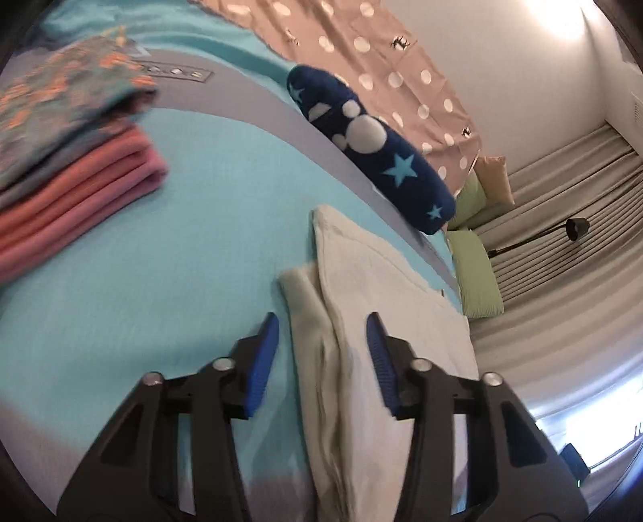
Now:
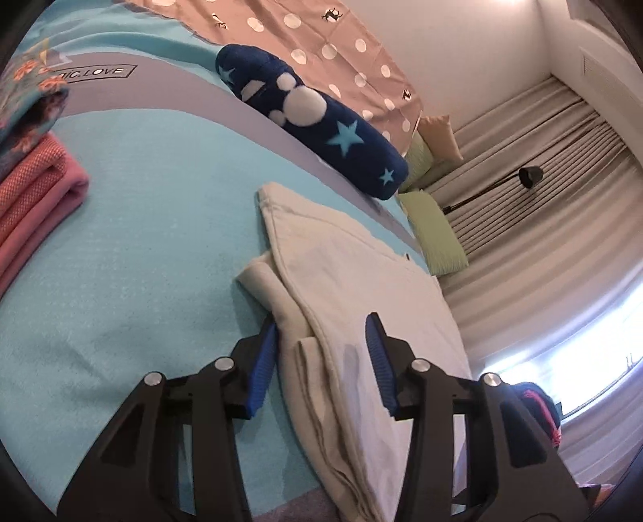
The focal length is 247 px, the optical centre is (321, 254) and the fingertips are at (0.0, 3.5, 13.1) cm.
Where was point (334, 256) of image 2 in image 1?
[370, 278]
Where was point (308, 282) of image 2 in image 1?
[343, 296]
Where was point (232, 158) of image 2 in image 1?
[296, 177]
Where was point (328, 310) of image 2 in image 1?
[355, 322]
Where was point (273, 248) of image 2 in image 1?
[319, 262]
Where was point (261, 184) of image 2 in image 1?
[318, 204]
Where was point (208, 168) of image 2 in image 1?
[273, 184]
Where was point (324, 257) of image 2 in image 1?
[362, 277]
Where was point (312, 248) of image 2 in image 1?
[353, 268]
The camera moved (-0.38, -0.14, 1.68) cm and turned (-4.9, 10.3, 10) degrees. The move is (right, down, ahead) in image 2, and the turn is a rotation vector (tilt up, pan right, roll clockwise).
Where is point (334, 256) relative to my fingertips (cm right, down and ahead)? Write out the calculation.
Match in image 1: (370, 278)
Lens distortion: small
Corrected for the turn = (370, 278) rotated by (4.9, -10.3, -10) degrees = (327, 252)
Shift in x = 327 - 334 = -7 px, too small to triangulate
Depth: about 18.3 cm
Right of the camera = (x - centre x) * depth / focal length = (334 - 321) * 18.3 / 247 = 1.0 cm
Down from the camera = (y - centre y) * depth / focal length = (256 - 254) * 18.3 / 247 = 0.1 cm
From the fingertips = (right, down, depth) - fingertips = (1.0, 0.1, 18.3) - (0.0, 3.5, 13.1) = (1.0, -3.4, 5.2) cm
Would closing now pinch that exact spot? no
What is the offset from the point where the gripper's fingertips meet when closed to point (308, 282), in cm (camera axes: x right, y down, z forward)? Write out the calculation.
Match in image 1: (343, 296)
Lens distortion: small
Corrected for the turn = (343, 296) rotated by (4.9, -10.3, -10) degrees = (304, 274)
Shift in y = 274 - 282 = -8 px, too small to triangulate
Depth: about 13.9 cm
Right of the camera = (x - centre x) * depth / focal length = (308 - 321) * 13.9 / 247 = -0.7 cm
Down from the camera = (y - centre y) * depth / focal length = (282 - 254) * 13.9 / 247 = 1.6 cm
From the fingertips = (right, down, depth) - fingertips = (-0.7, 1.6, 13.9) - (0.0, 3.5, 13.1) = (-0.7, -1.9, 0.8) cm
Would closing now pinch that exact spot? maybe
